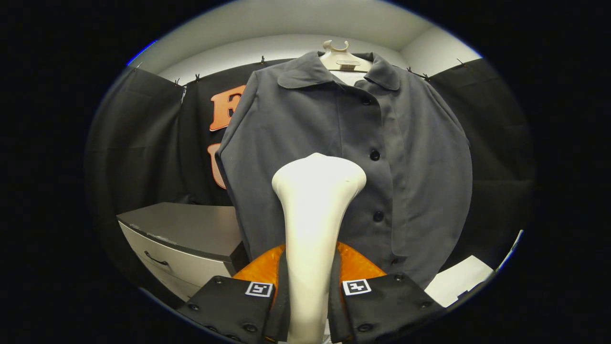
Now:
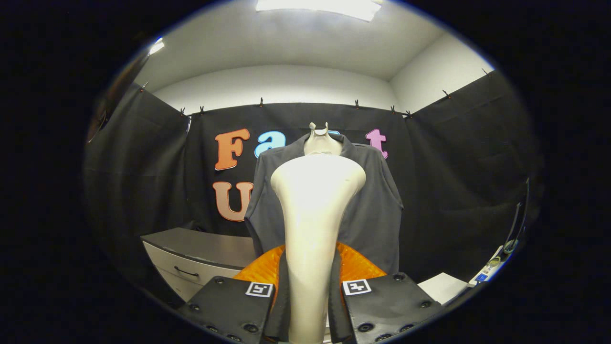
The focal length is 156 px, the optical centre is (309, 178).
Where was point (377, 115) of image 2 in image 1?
hidden
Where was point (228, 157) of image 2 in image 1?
[224, 115]
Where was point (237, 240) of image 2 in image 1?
[225, 209]
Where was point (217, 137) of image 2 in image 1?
[213, 98]
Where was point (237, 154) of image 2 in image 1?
[235, 110]
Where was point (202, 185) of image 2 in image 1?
[197, 151]
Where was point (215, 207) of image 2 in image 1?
[211, 174]
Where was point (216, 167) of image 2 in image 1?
[211, 128]
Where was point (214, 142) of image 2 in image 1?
[209, 104]
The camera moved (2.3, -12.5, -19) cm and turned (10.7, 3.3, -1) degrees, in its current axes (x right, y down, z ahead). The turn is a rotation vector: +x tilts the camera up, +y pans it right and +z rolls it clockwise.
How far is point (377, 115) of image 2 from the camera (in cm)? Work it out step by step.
Same point in image 1: hidden, so can't triangulate
Depth by eye ≈ 119.5 cm
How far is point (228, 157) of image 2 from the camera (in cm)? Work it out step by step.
Same point in image 1: (224, 115)
Lens distortion: too large to triangulate
Depth by eye ≈ 105.8 cm
